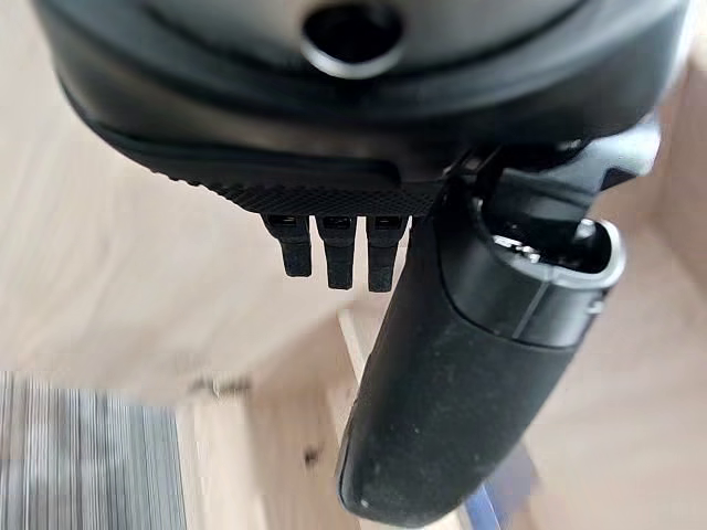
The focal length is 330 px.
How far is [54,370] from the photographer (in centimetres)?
46.6

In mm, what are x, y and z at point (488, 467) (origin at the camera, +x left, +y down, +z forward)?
(-29, 46, 82)

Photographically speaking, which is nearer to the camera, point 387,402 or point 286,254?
point 387,402

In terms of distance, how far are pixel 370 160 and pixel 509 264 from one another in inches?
1.28

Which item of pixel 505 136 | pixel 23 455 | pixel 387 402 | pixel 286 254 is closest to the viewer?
pixel 505 136

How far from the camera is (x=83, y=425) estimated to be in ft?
1.758

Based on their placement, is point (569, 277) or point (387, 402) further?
point (387, 402)

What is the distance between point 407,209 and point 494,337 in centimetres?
3.6

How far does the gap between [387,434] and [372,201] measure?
6.2 cm

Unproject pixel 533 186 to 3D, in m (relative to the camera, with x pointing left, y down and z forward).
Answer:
(-0.031, -0.017, 0.064)

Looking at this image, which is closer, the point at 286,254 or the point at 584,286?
the point at 584,286

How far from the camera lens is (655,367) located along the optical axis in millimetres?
468

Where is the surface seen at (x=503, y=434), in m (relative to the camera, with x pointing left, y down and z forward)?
(-0.030, 0.035, 0.076)

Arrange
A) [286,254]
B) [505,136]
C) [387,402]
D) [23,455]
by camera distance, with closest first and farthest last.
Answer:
[505,136] < [387,402] < [286,254] < [23,455]

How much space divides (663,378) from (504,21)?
59.3 cm

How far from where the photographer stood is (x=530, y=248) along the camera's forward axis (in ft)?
0.226

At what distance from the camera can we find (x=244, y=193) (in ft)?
0.254

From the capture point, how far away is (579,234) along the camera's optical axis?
0.233 feet

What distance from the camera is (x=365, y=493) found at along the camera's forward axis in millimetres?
98

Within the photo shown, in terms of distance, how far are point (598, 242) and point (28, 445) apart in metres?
0.721

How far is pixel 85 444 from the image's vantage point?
0.529 m

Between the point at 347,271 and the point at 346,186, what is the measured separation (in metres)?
0.095

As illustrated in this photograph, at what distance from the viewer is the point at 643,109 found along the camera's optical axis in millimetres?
56
